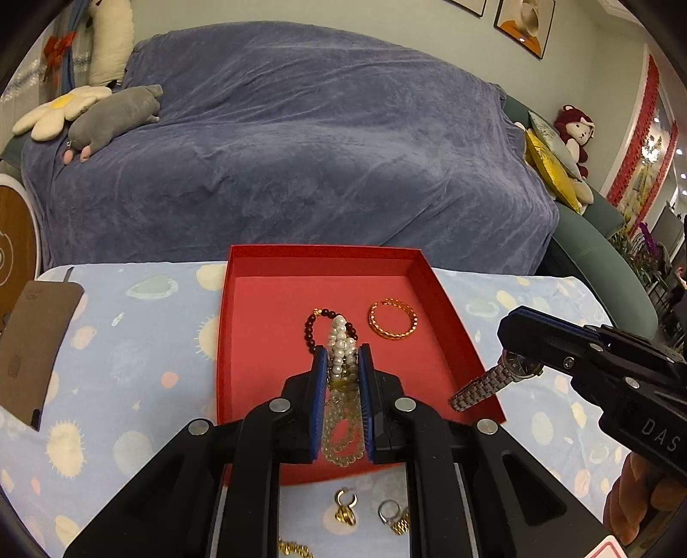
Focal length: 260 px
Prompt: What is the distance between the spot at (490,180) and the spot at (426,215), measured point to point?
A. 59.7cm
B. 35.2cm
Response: B

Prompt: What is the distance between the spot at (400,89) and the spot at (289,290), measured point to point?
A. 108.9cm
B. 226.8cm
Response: A

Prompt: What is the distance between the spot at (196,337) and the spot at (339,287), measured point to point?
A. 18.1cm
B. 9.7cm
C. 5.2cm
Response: A

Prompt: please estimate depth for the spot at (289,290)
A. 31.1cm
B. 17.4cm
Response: A

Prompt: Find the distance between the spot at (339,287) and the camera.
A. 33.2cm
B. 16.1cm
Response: A

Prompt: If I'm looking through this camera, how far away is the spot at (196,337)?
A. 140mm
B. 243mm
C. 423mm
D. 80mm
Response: B

